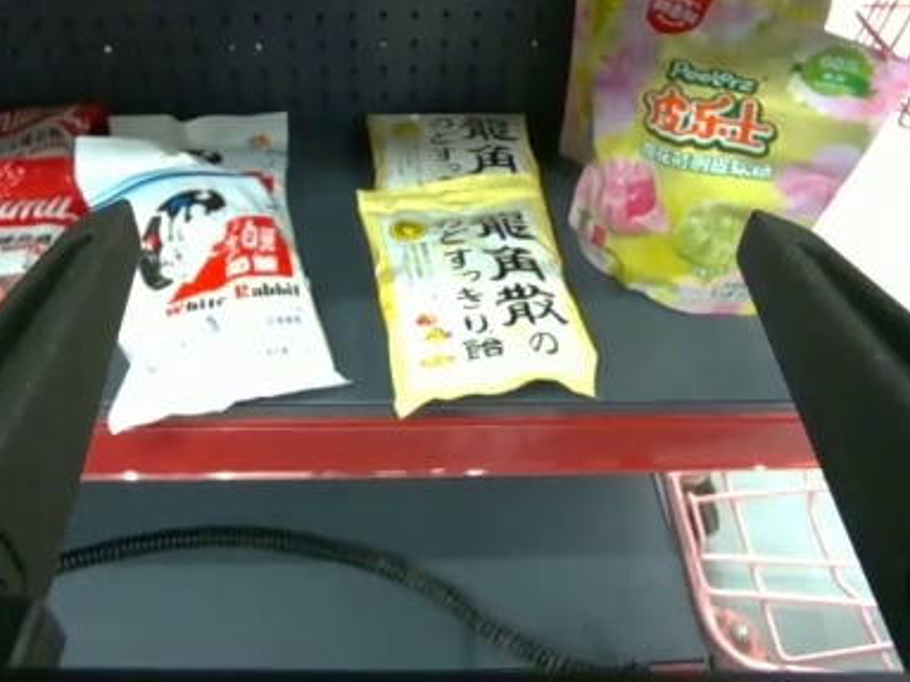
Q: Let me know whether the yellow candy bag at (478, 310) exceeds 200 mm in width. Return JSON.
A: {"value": false}
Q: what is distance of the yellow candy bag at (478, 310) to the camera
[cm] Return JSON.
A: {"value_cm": 47.3}
